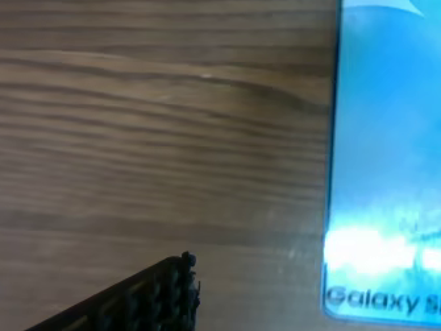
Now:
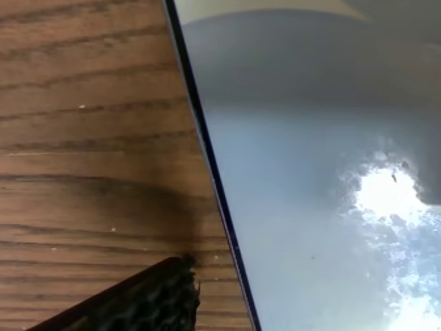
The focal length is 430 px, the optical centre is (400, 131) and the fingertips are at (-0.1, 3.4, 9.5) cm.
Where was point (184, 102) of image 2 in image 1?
[323, 50]
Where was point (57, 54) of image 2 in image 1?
[267, 17]
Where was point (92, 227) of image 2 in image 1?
[247, 116]
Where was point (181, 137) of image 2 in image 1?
[315, 68]
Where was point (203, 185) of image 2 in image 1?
[318, 96]
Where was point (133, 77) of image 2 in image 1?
[301, 33]
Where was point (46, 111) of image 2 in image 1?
[250, 45]
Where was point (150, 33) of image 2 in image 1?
[318, 14]
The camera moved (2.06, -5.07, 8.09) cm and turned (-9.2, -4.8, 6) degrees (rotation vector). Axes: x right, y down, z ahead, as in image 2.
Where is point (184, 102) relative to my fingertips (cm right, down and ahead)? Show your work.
Match in image 1: (323, 50)
Lens distortion: small
Corrected for the turn = (323, 50) rotated by (9.2, 4.8, -6) degrees = (345, -16)
Parallax in x = 345 - 184 = 161 px
Pixels from centre = 345 - 400 = -55 px
Depth = (focal length * move right - pixels from centre * move ahead) / parallax = (430 * 2.06 - (-55) * 8.09) / 161 = (885.8 - (-444.95)) / 161 = 1330.75 / 161 = 8.3 cm
Right of the camera = (x - centre x) * depth / focal length = (184 - 400) * 8.3 / 430 = -4.2 cm
Down from the camera = (y - centre y) * depth / focal length = (102 - 131) * 8.3 / 430 = -0.6 cm
Offset = (right, down, depth) - fingertips = (-4.2, -0.6, 8.3) - (-0.1, 3.4, 9.5) = (-4.1, -4.0, -1.2) cm
Between the fingers? no
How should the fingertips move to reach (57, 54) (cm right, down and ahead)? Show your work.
Match in image 1: (267, 17)
Lens distortion: small
Corrected for the turn = (267, 17) rotated by (9.2, 4.8, -6) degrees = (284, -43)
Parallax in x = 284 - 57 = 227 px
Pixels from centre = 284 - 400 = -116 px
Depth = (focal length * move right - pixels from centre * move ahead) / parallax = (430 * 2.06 - (-116) * 8.09) / 227 = (885.8 - (-938.44)) / 227 = 1824.24 / 227 = 8.0 cm
Right of the camera = (x - centre x) * depth / focal length = (57 - 400) * 8.0 / 430 = -6.4 cm
Down from the camera = (y - centre y) * depth / focal length = (54 - 131) * 8.0 / 430 = -1.4 cm
Offset = (right, down, depth) - fingertips = (-6.4, -1.4, 8.0) - (-0.1, 3.4, 9.5) = (-6.3, -4.8, -1.5) cm
Between the fingers? no
